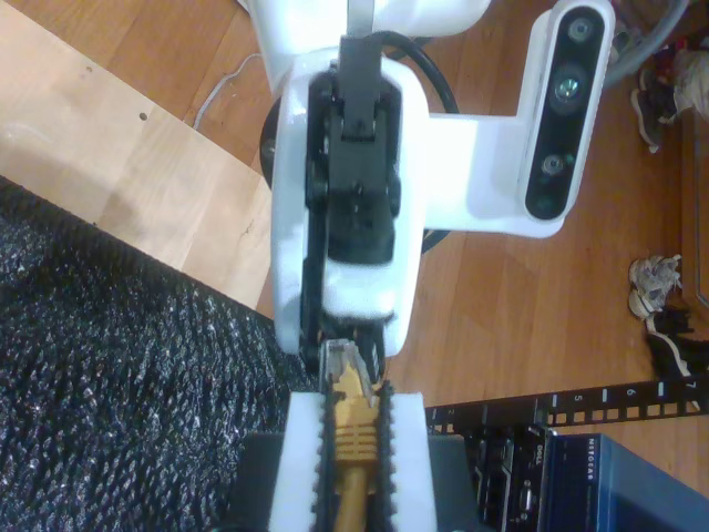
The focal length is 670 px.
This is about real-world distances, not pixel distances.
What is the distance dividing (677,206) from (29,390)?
8.901ft

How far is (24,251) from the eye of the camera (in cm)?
46.7

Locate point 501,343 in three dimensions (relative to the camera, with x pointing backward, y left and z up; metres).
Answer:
(-1.784, -0.366, -0.210)

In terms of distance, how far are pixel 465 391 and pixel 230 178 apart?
1114mm

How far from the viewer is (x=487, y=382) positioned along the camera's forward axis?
1.717m

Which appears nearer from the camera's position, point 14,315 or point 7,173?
point 14,315

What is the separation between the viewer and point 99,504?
46.9 cm

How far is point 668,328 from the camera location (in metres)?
2.368

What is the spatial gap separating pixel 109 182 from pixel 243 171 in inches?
5.64

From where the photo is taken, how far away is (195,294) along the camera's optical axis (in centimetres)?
54.5

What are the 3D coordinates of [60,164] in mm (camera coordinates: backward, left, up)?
(-576, 256, 84)

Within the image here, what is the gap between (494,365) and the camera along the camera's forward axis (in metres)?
1.747

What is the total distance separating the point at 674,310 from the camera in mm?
2399

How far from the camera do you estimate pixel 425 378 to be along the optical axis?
1.571 meters

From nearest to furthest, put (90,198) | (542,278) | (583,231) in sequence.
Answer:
(90,198) < (542,278) < (583,231)

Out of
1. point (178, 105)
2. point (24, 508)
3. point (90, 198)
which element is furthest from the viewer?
point (178, 105)

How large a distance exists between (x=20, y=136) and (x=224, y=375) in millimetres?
257

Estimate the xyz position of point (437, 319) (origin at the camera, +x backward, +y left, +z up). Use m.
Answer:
(-1.634, -0.180, -0.136)

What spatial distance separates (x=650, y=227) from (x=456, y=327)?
3.982 feet

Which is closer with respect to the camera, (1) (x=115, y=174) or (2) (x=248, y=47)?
(1) (x=115, y=174)

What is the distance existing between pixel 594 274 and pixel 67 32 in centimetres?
165.7

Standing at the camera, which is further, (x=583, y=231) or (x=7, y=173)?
(x=583, y=231)

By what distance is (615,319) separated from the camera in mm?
2210
